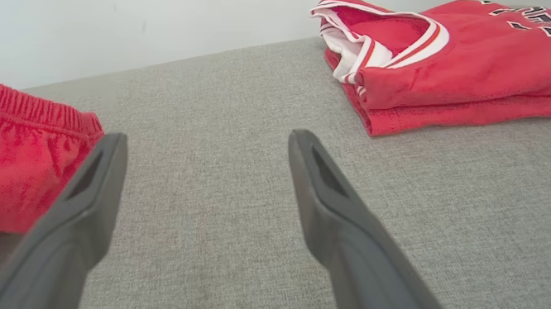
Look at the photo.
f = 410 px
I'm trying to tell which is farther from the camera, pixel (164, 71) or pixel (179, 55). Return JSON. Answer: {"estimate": "pixel (179, 55)"}
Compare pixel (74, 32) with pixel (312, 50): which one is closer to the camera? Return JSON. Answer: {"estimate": "pixel (312, 50)"}
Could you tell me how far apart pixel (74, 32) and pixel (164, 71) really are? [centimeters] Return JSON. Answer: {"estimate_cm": 25.2}
